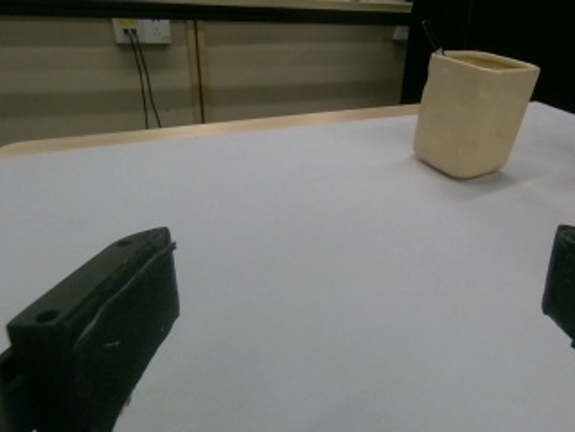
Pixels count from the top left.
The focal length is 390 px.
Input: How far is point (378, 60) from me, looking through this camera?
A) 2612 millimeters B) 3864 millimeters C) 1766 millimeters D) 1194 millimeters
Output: C
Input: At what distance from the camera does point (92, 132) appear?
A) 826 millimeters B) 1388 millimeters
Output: B
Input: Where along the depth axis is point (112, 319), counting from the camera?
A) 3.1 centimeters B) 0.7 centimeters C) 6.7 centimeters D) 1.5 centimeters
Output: C
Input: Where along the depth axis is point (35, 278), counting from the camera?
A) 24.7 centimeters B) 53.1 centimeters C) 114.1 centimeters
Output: A
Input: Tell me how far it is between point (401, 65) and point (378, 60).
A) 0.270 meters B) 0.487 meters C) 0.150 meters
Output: C
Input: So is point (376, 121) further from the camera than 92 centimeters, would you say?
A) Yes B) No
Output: B
